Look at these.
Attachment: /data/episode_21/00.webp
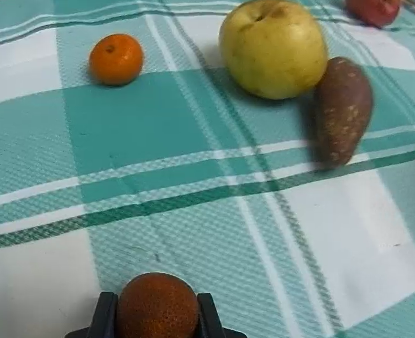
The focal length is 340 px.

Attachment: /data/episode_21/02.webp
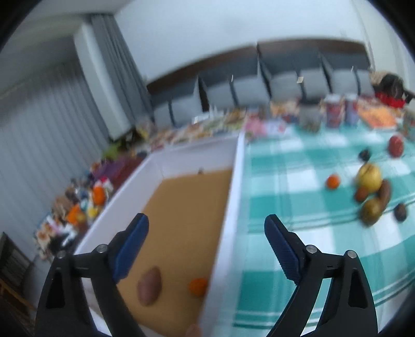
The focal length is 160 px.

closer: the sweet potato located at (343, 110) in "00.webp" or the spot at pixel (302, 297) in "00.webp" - The spot at pixel (302, 297) in "00.webp".
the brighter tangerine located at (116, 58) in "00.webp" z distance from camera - 185 millimeters.
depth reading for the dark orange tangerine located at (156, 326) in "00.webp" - 94 millimeters.
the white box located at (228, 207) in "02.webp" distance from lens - 216 millimeters.
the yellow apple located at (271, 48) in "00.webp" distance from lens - 174 millimeters.
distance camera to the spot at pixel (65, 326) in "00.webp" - 112 millimeters.
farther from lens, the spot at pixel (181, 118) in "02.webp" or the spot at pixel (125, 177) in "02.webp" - The spot at pixel (181, 118) in "02.webp".
